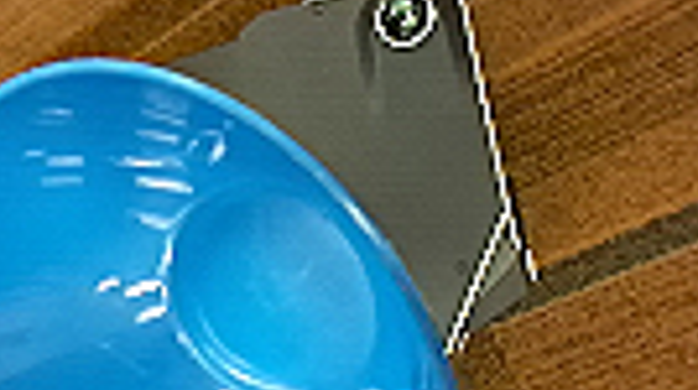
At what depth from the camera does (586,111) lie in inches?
25.64

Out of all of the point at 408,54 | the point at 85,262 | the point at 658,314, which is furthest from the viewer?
the point at 658,314

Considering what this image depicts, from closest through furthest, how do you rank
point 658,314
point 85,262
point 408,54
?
point 85,262 → point 408,54 → point 658,314

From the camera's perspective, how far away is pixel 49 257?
169 millimetres

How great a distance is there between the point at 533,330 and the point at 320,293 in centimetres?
58.3

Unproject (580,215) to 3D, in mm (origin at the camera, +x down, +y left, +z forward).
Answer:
(29, -321, 647)

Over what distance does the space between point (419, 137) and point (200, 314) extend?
293 millimetres

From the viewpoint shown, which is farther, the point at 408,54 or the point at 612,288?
the point at 612,288

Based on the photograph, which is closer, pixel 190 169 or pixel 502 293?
pixel 190 169

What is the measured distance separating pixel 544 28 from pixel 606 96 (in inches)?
5.06

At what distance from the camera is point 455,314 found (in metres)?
0.425

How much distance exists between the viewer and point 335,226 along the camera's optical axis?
0.159 metres

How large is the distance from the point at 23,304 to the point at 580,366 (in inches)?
26.52

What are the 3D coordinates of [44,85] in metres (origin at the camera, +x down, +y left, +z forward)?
(-0.030, 0.085, 0.133)

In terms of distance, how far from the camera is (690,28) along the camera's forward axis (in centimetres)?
62.1

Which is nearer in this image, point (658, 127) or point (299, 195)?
point (299, 195)

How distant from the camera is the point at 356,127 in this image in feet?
1.416

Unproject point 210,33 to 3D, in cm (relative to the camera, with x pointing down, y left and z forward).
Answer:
(-27.5, 23.4, 81.5)

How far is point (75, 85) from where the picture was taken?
134 millimetres

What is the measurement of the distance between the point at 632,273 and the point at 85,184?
2.201ft

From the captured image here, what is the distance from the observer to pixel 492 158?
43.8cm

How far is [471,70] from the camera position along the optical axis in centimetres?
43.9

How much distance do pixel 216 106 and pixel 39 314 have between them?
0.358 ft
